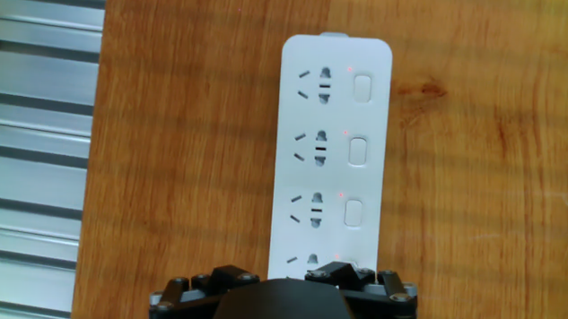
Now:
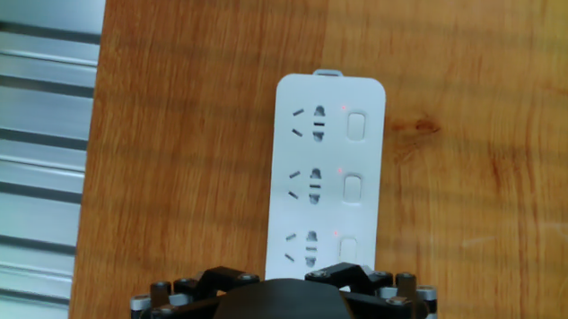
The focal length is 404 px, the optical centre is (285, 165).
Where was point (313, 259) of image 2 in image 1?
[318, 220]
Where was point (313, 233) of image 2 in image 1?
[319, 194]
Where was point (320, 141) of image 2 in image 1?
[326, 103]
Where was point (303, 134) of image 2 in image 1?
[309, 96]
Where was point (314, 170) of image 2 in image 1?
[320, 132]
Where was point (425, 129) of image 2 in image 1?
[431, 93]
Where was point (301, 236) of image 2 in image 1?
[306, 197]
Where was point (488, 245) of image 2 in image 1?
[493, 210]
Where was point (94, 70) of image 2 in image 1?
[99, 35]
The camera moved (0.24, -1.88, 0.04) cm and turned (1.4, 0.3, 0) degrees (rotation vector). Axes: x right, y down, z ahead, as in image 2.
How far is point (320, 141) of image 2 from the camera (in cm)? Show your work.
Same point in image 1: (326, 103)
Lens distortion: small
Without the rotation = (326, 103) rotated by (-1.4, -0.3, 0) degrees = (324, 113)
Shift in y = 113 - 141 = -28 px
Pixels from centre = 113 - 165 = -52 px
Depth = (focal length * move down - pixels from centre * move ahead) / shift = (404 * (-1.88) - (-52) * 0.04) / (-28) = (-759.52 - (-2.08)) / (-28) = -757.44 / (-28) = 27.1 cm
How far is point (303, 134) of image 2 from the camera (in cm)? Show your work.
Same point in image 1: (309, 96)
Lens distortion: small
Without the rotation = (309, 96) rotated by (-1.4, -0.3, 0) degrees = (307, 106)
Shift in y = 106 - 134 = -28 px
Pixels from centre = 106 - 165 = -59 px
Depth = (focal length * move down - pixels from centre * move ahead) / shift = (404 * (-1.88) - (-59) * 0.04) / (-28) = (-759.52 - (-2.36)) / (-28) = -757.16 / (-28) = 27.0 cm
